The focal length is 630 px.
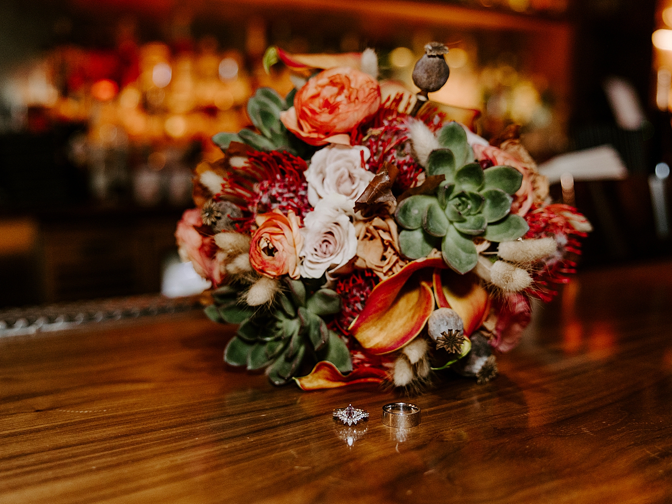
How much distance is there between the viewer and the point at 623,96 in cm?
275

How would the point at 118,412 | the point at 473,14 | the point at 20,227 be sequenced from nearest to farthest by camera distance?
the point at 118,412 → the point at 20,227 → the point at 473,14

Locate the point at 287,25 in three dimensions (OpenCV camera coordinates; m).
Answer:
(-0.22, -1.01, 2.80)

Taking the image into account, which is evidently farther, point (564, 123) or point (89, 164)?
point (564, 123)

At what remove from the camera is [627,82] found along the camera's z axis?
3114 millimetres

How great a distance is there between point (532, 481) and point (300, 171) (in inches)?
13.2

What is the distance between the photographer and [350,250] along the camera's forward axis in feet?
1.74

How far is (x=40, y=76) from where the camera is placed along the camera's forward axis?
249cm

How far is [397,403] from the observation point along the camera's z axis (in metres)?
0.50

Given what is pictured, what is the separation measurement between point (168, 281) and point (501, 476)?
2.07m

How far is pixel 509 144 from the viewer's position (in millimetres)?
625

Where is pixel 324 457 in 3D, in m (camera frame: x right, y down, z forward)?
(-0.01, 0.14, 0.42)

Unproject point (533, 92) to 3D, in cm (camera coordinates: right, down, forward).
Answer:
(95, -77, 301)

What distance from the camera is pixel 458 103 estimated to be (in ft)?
9.77

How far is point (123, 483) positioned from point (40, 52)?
252 cm

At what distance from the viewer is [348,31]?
294 centimetres

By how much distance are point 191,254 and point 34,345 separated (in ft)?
0.87

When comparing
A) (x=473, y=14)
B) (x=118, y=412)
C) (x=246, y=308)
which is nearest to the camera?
(x=118, y=412)

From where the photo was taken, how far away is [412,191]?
527 mm

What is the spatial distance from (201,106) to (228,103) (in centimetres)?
11

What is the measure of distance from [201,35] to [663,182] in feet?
6.59

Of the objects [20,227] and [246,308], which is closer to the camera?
[246,308]

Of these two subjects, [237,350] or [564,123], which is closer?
[237,350]
